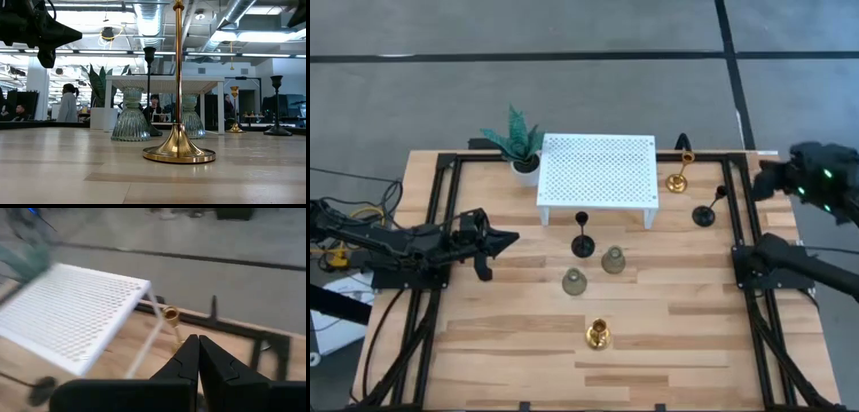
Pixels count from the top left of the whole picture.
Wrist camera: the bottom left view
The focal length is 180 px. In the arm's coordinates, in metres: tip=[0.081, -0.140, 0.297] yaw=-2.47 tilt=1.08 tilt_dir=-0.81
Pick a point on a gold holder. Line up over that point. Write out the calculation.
Gold holder: at (171, 315)
Spot straight below the gripper: (211, 409)
Offset right in the picture ≈ -0.059 m
Offset up in the picture ≈ 0.164 m
Picture right, in the arm's axes = (cos(yaw), sin(yaw)) = (cos(-2.47), sin(-2.47)) = (-0.783, -0.622)
Picture up, in the arm's axes = (-sin(yaw), cos(yaw)) = (0.622, -0.783)
Move = offset right · picture right + offset up · picture up = -0.059 · (-0.783, -0.622) + 0.164 · (0.622, -0.783) = (0.148, -0.092) m
Target = tip + move = (0.081, -0.140) + (0.148, -0.092) = (0.229, -0.232) m
Distance to move = √(0.148² + (-0.092)²) = 0.174 m
Lined up before moving (within 0.02 m)? 0.174 ≥ 0.02, so no
